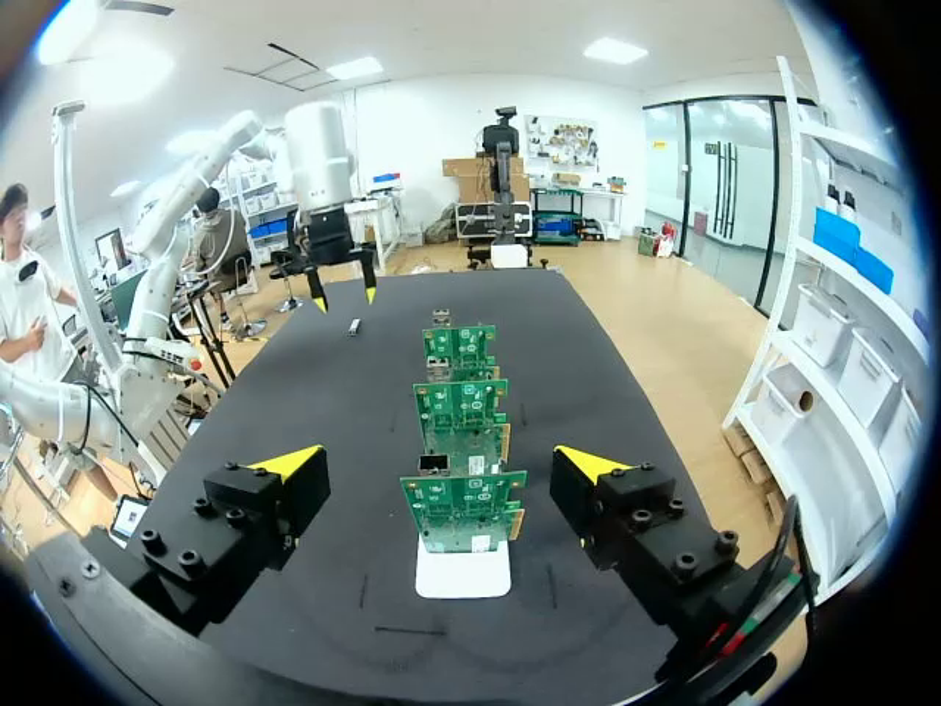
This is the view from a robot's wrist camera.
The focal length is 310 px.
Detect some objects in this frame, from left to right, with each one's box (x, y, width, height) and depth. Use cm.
1. green circuit board: [401, 471, 125, 82], 16.7 cm
2. white plastic base: [415, 537, 97, 62], 20.9 cm
3. green circuit board: [423, 325, 75, 56], 28.5 cm
4. cardboard box: [443, 156, 82, 22], 293.1 cm
5. cardboard box: [457, 172, 72, 31], 305.2 cm

